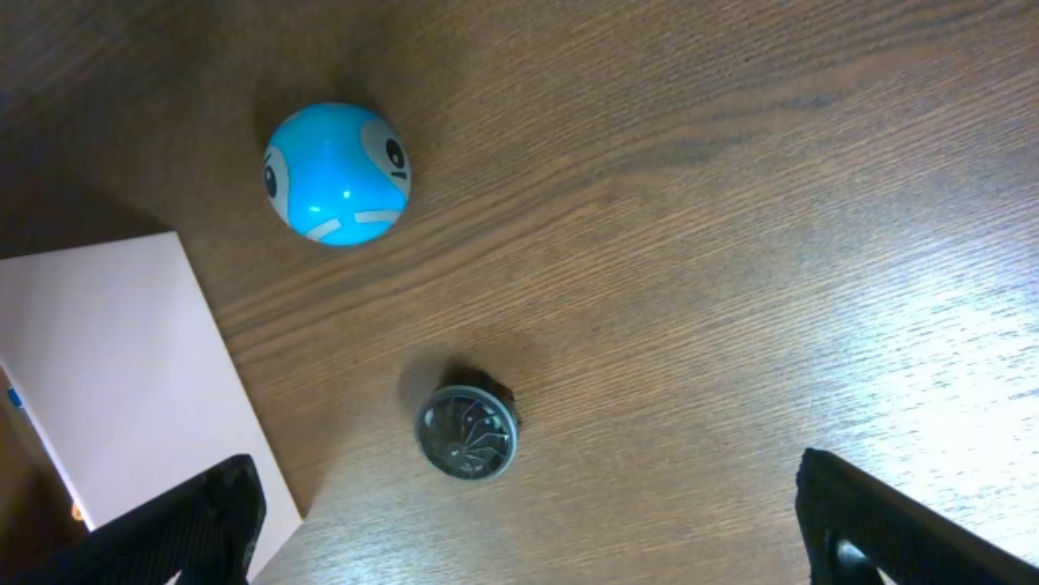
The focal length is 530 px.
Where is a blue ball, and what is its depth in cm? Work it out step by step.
Pixel: (336, 164)
Endpoints: (265, 175), (409, 175)
Size in pixels = 409 - 265 = 144 px
Real size: about 5.8 cm
Distance from the camera = focal length * real size / size in pixels = 530 * 5.8 / 144 = 21.3 cm
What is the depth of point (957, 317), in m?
0.229
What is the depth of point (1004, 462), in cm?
24.0
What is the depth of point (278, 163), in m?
0.209
